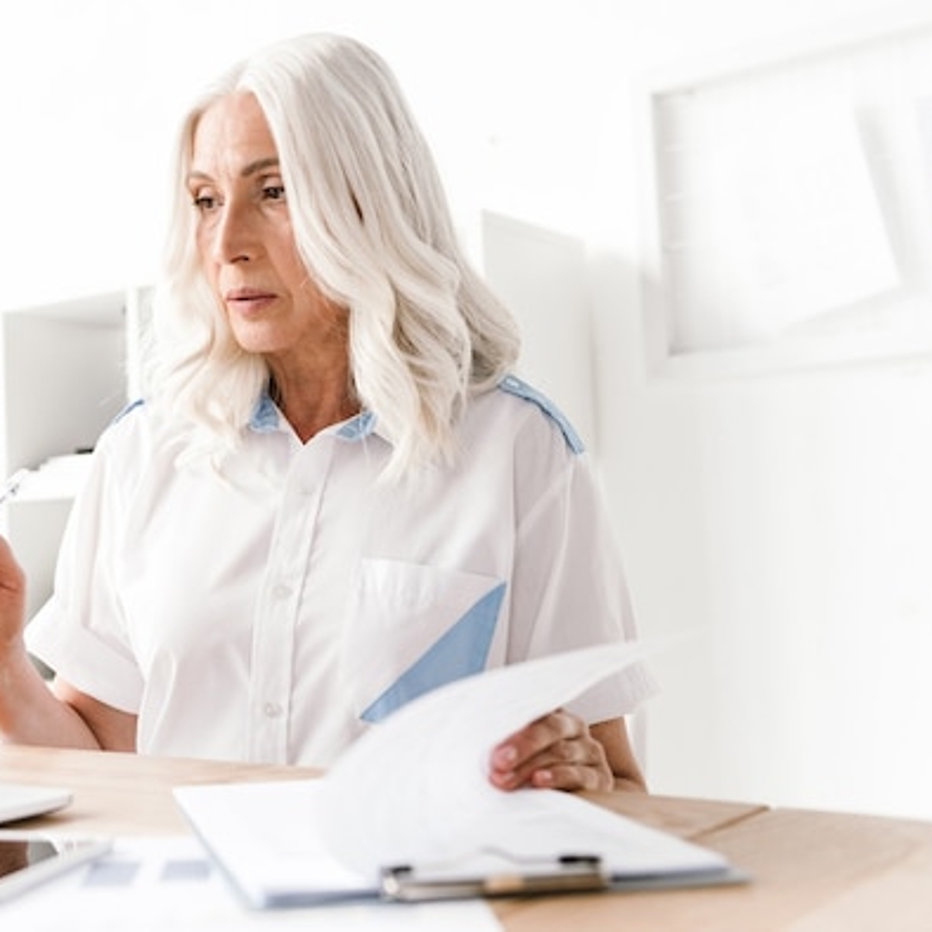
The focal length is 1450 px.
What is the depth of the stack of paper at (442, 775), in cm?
61.8
